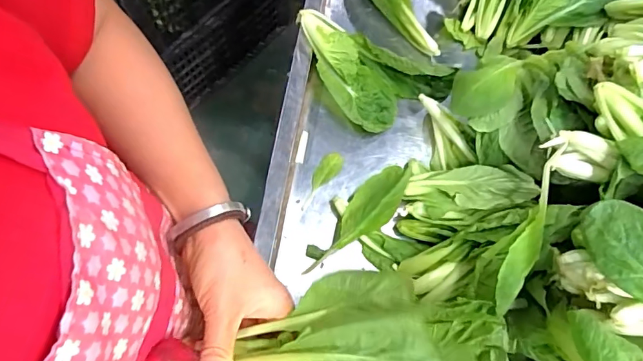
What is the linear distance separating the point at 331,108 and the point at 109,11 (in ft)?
0.820

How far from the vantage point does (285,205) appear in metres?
0.465

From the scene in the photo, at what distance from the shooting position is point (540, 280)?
370 millimetres

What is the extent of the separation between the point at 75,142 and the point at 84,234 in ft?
0.169

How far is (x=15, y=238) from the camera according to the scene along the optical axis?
0.188 metres

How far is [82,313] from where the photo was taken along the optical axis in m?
0.196

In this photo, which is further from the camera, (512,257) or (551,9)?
(551,9)

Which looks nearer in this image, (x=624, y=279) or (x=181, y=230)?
(x=624, y=279)

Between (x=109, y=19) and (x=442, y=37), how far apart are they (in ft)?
1.205

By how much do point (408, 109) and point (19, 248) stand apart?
1.327 feet

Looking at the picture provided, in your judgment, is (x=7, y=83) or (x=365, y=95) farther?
(x=365, y=95)

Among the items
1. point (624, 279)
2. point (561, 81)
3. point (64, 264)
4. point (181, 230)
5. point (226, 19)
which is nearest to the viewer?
point (64, 264)

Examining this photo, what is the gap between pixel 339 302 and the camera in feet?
1.030

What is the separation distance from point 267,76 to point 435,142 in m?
1.043

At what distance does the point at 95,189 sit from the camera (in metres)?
0.224

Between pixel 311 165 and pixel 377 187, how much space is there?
7.8 centimetres

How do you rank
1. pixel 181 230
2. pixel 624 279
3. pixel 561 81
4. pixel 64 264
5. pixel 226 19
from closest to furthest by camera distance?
pixel 64 264, pixel 624 279, pixel 181 230, pixel 561 81, pixel 226 19

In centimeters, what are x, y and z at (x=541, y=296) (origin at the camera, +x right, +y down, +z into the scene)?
(17.9, 9.4, 37.4)

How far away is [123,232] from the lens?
232 mm

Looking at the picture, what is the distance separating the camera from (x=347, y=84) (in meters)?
0.493

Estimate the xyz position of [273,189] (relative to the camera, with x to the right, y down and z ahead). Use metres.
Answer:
(-0.047, 0.009, 0.449)

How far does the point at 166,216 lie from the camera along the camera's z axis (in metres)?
0.335

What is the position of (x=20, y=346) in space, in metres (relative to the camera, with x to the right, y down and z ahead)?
(-0.121, 0.067, 0.184)
